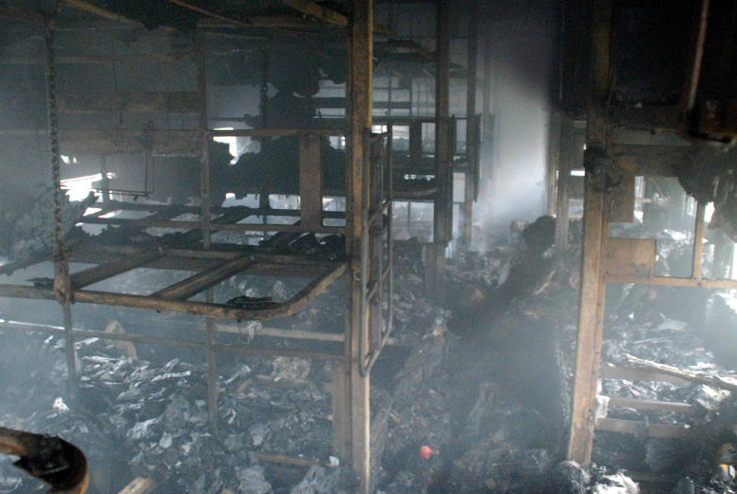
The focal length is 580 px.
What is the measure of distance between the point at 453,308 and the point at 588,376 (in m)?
4.06

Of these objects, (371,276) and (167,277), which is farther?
(167,277)

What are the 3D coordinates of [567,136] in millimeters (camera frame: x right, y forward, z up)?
(3326, 9692, 1848)

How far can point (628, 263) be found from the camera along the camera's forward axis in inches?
193

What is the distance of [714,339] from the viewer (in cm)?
906

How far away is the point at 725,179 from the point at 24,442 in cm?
472

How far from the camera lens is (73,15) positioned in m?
6.32

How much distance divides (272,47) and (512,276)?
17.0 feet

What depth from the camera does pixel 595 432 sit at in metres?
5.89

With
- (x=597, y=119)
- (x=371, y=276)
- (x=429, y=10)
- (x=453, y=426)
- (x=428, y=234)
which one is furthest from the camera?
(x=428, y=234)

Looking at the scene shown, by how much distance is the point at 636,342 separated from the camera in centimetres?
915

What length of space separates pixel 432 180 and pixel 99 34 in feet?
17.4

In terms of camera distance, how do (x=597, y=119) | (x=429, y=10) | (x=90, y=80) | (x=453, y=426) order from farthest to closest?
(x=429, y=10), (x=90, y=80), (x=453, y=426), (x=597, y=119)

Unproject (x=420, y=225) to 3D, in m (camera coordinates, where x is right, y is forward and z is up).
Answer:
(1.58, 17.72, 0.65)

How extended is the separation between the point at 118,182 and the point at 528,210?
625 inches

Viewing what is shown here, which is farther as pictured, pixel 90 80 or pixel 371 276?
pixel 90 80

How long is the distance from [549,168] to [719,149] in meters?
9.64

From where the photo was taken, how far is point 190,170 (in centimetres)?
825

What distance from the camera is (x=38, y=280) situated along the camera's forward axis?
4165 mm

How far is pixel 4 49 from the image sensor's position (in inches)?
269

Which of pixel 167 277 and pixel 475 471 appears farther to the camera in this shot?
pixel 167 277

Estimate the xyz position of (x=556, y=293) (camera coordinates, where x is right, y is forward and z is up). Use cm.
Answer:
(281, 871, -69)

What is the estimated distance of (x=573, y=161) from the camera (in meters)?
9.71
